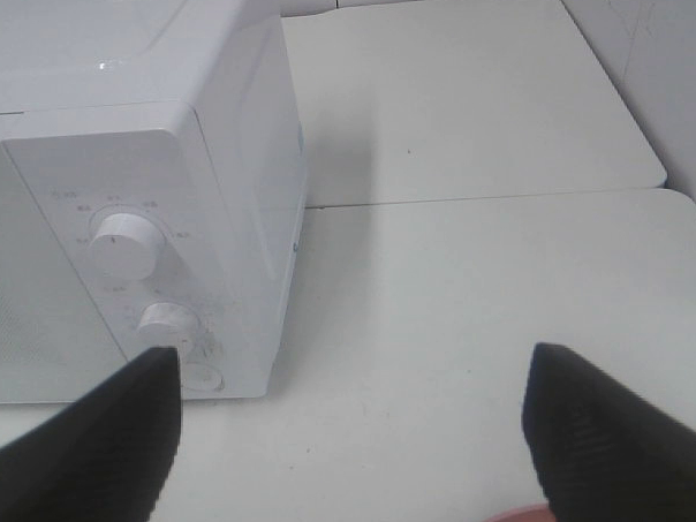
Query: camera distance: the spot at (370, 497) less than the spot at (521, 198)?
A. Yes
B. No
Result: A
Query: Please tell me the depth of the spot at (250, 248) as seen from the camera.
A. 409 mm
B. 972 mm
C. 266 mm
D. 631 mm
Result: A
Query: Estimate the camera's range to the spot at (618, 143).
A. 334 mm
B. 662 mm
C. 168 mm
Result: B
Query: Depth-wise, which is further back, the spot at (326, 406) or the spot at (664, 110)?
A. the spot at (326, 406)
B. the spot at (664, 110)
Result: B
